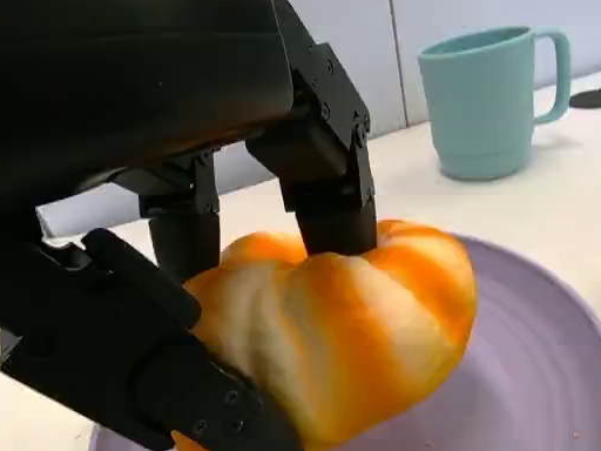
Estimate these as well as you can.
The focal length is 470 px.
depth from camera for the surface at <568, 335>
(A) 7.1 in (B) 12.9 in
(A) 7.1 in

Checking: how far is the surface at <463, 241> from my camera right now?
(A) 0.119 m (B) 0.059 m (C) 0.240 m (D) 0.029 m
(C) 0.240 m

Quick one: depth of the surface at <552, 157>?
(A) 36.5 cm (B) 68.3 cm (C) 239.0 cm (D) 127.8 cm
(A) 36.5 cm

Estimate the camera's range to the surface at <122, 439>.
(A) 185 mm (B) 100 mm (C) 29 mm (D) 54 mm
(A) 185 mm

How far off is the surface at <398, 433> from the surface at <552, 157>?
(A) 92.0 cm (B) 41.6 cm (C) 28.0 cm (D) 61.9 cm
(C) 28.0 cm

